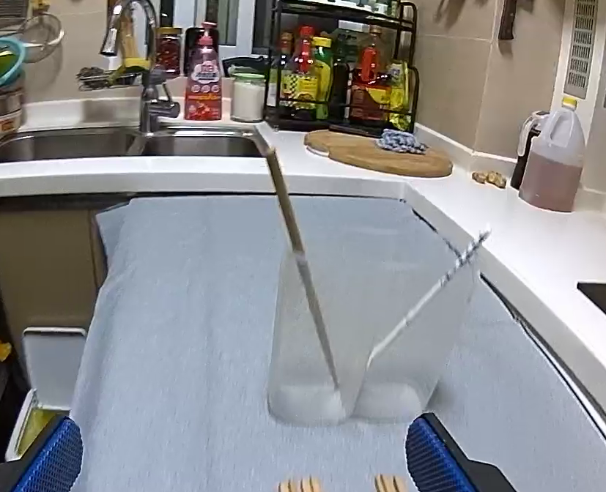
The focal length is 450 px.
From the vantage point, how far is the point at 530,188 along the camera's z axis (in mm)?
896

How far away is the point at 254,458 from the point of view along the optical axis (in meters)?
0.31

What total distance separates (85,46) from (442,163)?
3.321 ft

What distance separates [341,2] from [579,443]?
1.14m

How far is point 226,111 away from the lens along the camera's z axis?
4.153 feet

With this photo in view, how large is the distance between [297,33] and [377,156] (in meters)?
0.46

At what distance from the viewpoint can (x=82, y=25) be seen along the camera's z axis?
1.07 metres

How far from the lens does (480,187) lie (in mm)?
942

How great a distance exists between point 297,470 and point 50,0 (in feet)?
4.39

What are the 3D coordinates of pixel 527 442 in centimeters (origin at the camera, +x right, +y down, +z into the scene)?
(21.4, 17.3, 35.2)

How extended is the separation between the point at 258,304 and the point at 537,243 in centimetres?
48.0

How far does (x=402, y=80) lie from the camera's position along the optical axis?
1205mm

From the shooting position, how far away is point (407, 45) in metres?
1.25

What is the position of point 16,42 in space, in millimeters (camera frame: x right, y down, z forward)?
(-769, -600, 983)

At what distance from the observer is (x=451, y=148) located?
1.08m

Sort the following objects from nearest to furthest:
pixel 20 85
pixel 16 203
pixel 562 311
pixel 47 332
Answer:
pixel 562 311
pixel 16 203
pixel 47 332
pixel 20 85

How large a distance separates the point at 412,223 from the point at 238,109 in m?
0.69

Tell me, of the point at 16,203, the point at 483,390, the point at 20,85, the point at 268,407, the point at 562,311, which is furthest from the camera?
the point at 20,85

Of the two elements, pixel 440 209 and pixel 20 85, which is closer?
pixel 440 209

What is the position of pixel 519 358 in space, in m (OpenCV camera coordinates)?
(0.253, 0.121, 0.467)

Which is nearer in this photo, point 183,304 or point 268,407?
point 268,407

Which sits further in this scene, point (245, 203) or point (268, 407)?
point (245, 203)

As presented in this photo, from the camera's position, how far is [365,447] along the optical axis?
1.103 feet
